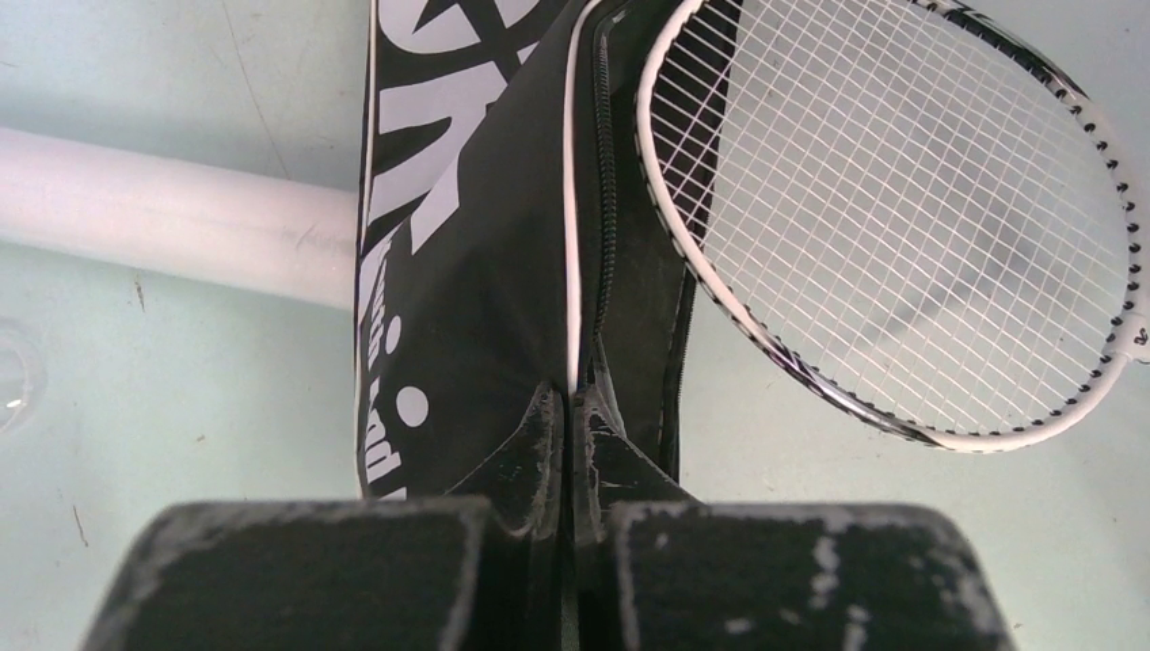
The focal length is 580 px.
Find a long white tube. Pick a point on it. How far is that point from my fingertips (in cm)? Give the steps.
Where the fingertips would meet: pixel (571, 397), depth ~ 14.9 cm
Long white tube: pixel (178, 217), depth ~ 31.4 cm
Ahead = object depth - fingertip depth = 31.4 - 14.9 = 16.5 cm
Right of the fingertips ~ -21.6 cm
Down from the fingertips ~ -7.7 cm
Straight-line distance = sqrt(ahead**2 + right**2 + down**2) = sqrt(16.5**2 + (-21.6)**2 + (-7.7)**2) = 28.3 cm
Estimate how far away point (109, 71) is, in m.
0.386
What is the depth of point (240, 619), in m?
0.030
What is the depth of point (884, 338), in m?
0.343
